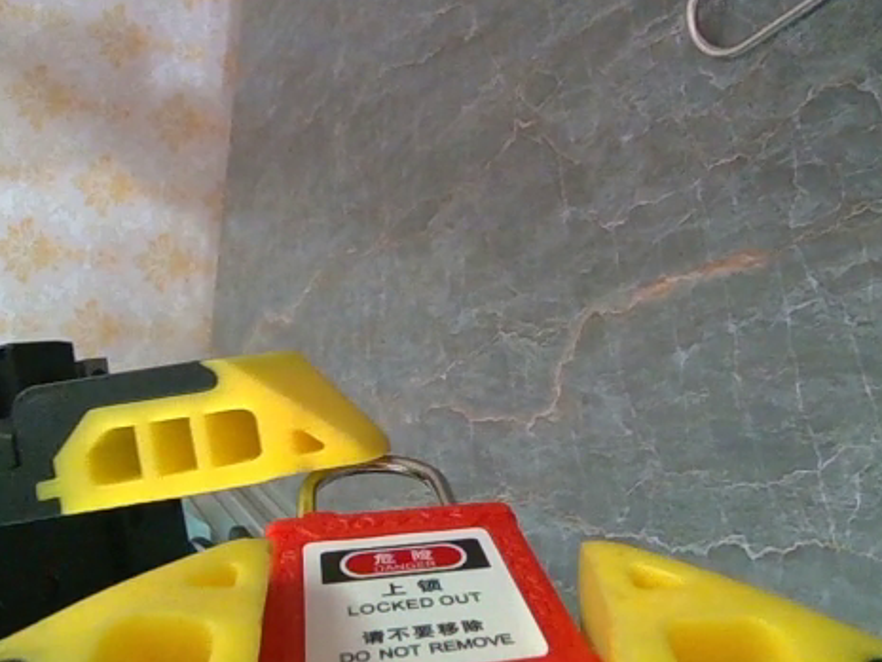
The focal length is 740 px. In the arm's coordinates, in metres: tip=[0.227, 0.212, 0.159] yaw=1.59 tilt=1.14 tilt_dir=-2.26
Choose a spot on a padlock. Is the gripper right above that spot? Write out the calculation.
Padlock: pixel (422, 632)
Spot straight below the gripper: (443, 578)
Offset right in the picture: about 0.008 m, after correcting for the viewing angle (in raw pixels, the point is left of the landing spot)
Offset up in the picture: about -0.004 m
Picture right, in the arm's axes = (cos(yaw), sin(yaw)) = (cos(1.59), sin(1.59)) = (-0.019, 1.000)
Picture up, in the arm's axes = (-sin(yaw), cos(yaw)) = (-1.000, -0.019)
Move = offset right * picture right + offset up * picture up = 0.008 * (-0.019, 1.000) + (-0.004) * (-1.000, -0.019) = (0.004, 0.008) m
Goal = tip + move = (0.227, 0.212) + (0.004, 0.008) = (0.231, 0.220) m
Length of the move = sqrt(0.004^2 + 0.008^2) = 0.009 m
Lined up (within 0.02 m)? 0.009 < 0.02, so yes
